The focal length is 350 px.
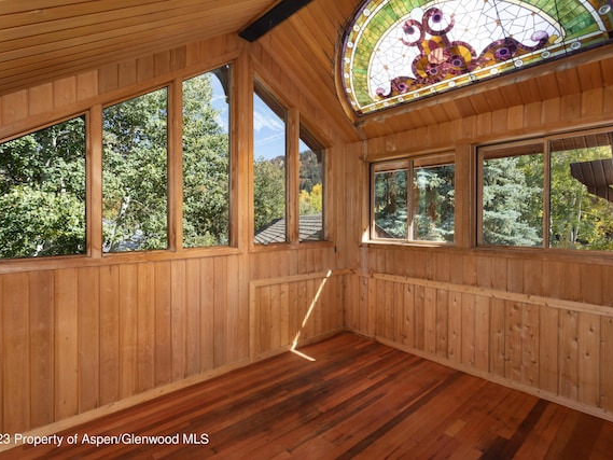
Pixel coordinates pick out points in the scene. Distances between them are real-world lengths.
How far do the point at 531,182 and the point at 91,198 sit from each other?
3461 millimetres

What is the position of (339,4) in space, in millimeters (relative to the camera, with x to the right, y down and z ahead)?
(280, -1863, 2849)

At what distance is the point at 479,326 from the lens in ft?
10.2

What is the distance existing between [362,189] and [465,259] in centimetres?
146

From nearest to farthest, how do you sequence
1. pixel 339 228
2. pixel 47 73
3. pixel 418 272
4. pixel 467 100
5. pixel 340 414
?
pixel 47 73
pixel 340 414
pixel 467 100
pixel 418 272
pixel 339 228

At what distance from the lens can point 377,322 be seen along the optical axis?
400cm

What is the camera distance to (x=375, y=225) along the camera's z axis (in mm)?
4146

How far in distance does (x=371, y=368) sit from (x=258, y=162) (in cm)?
231

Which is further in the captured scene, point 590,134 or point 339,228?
point 339,228

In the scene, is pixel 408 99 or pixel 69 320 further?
pixel 408 99

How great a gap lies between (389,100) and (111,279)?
293cm

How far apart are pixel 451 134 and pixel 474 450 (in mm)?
2581

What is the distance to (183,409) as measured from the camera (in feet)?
8.56

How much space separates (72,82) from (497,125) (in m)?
3.29

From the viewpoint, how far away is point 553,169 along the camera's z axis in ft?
9.04

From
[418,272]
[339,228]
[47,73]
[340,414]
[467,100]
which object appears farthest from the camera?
[339,228]

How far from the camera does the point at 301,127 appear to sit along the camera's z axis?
3940mm

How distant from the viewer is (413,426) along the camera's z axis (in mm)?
2359

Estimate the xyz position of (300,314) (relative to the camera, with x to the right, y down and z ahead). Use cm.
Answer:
(-7, 94, 387)

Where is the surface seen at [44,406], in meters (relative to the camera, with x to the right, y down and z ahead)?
(-1.73, 1.17, 2.33)

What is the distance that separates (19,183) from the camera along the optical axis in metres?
2.27

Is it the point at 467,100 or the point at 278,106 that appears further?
the point at 278,106

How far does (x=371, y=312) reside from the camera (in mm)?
4074
